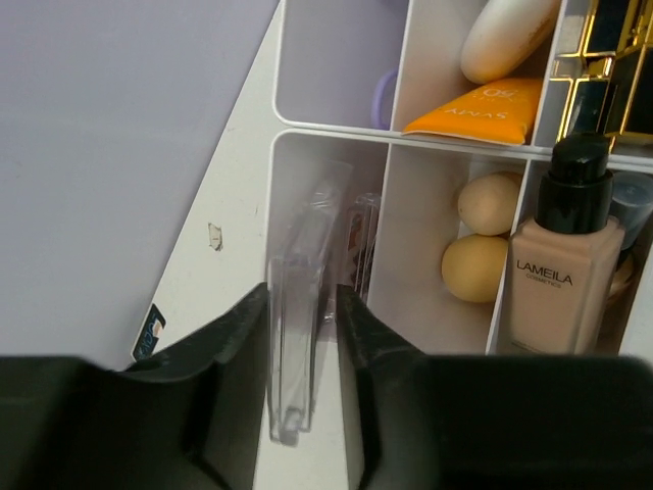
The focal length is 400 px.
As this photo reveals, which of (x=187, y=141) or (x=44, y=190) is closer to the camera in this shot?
(x=44, y=190)

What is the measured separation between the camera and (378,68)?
0.207 metres

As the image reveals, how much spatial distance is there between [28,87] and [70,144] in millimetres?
53

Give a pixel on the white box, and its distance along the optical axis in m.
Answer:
(327, 151), 0.191 m

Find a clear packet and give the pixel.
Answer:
[296,389]

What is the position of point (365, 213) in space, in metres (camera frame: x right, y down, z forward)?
(0.023, -0.017, 0.194)

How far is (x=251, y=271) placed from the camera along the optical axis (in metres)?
0.398

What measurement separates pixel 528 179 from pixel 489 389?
146 mm

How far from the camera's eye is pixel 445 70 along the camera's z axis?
17.9 centimetres

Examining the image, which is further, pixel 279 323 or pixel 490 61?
pixel 490 61

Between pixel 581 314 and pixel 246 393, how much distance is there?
0.431ft

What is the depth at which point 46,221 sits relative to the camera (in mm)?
339

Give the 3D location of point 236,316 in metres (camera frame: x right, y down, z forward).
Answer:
(-0.022, 0.018, 0.108)

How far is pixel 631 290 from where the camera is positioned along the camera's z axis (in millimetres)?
163

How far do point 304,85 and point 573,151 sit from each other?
112 mm

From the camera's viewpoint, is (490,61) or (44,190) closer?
(490,61)

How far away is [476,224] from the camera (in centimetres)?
21.3

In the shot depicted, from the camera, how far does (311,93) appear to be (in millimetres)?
184

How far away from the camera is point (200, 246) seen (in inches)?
17.49
